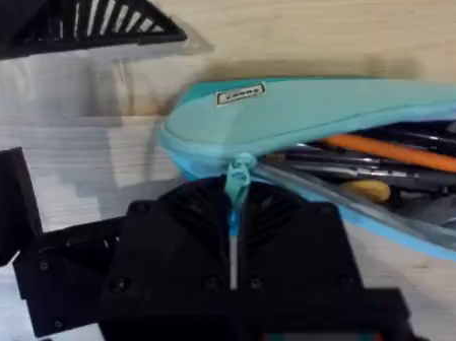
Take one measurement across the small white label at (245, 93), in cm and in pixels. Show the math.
True span ≈ 2.9 cm
Edges: (218, 99), (265, 89)
Apparent span = √((265 - 218)² + (99 - 89)²) = 48 px
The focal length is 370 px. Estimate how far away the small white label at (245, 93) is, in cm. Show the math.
Distance from the camera = focal length × true span / apparent span = 370 × 2.9 / 48 = 22.4 cm
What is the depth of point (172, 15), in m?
0.29
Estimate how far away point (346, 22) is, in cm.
27.9
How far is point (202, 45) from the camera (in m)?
0.29
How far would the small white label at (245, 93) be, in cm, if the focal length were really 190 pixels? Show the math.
Distance from the camera = focal length × true span / apparent span = 190 × 2.9 / 48 = 11.5 cm
